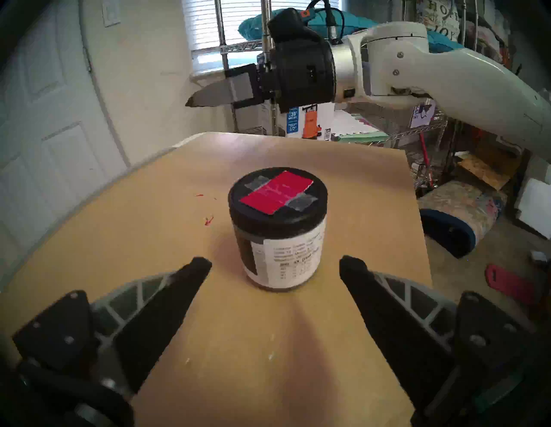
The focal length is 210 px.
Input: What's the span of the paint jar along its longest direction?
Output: 98 millimetres
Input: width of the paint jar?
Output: 62 millimetres
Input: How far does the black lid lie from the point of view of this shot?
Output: 124 millimetres
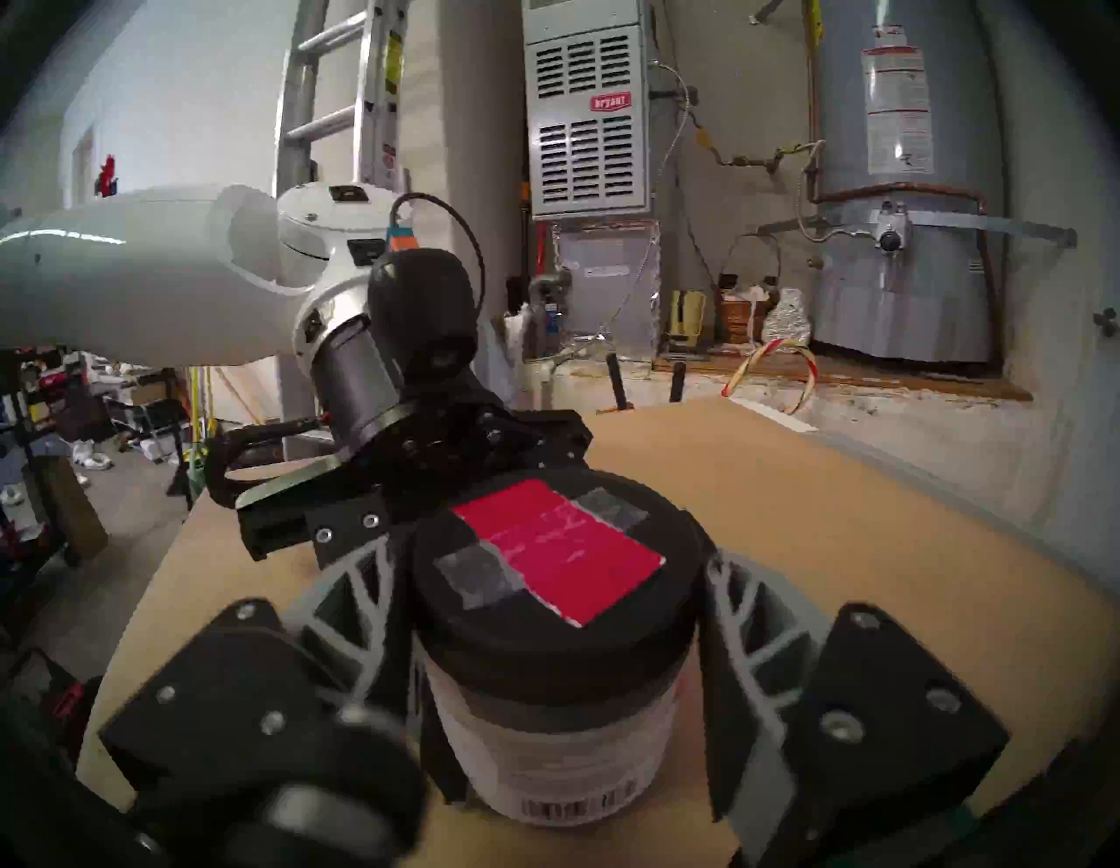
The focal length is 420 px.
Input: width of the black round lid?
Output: 63 millimetres
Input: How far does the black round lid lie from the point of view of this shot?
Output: 77 millimetres
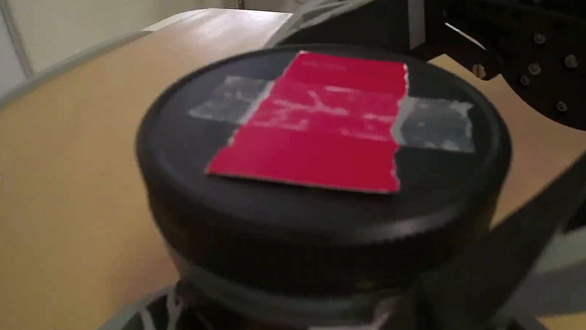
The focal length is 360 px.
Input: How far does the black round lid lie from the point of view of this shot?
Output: 50 millimetres
